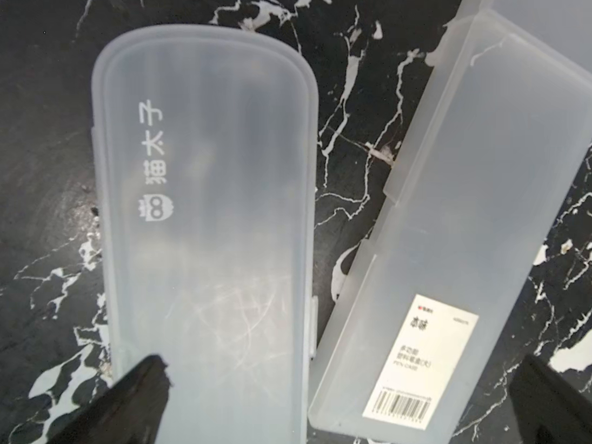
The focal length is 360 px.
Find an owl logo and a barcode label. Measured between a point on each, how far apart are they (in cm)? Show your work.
Owl logo: at (157, 208), depth: about 12.8 cm
Barcode label: at (421, 362), depth: about 15.3 cm
Gap in the image plane: about 11.7 cm
Depth gap = 15.3 - 12.8 = 2.5 cm
Total distance = sqrt(gap in the image plane^2 + depth gap^2) = sqrt(11.7^2 + 2.5^2) = 12.0 cm
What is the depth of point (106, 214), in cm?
12.3
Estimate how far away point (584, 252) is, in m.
0.195
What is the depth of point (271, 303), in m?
0.149
